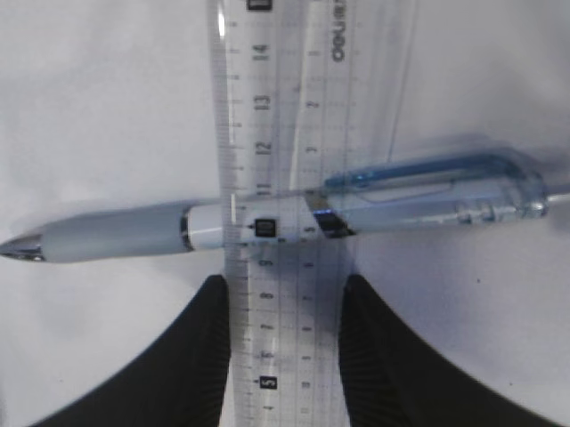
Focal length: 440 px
<question>Please verify whether the lens is less than 0.05 meters from the ruler @ (280, 107). Write 1 for yes and 0 for no.</question>
<answer>0</answer>
<question>Please verify whether the lens is less than 0.2 meters from the blue-grey pen @ (124, 233). Write 1 for yes and 0 for no.</question>
<answer>1</answer>
<question>Please verify whether the lens is less than 0.07 meters from the spot at (434, 61). Write 1 for yes and 0 for no.</question>
<answer>0</answer>
<question>Please verify whether the lens is less than 0.08 meters from the spot at (235, 230). Write 1 for yes and 0 for no.</question>
<answer>0</answer>
<question>Please verify whether the lens is less than 0.06 meters from the spot at (377, 124). Write 1 for yes and 0 for no.</question>
<answer>0</answer>
<question>Please verify whether the lens is less than 0.2 meters from the spot at (276, 252). Write 1 for yes and 0 for no.</question>
<answer>1</answer>
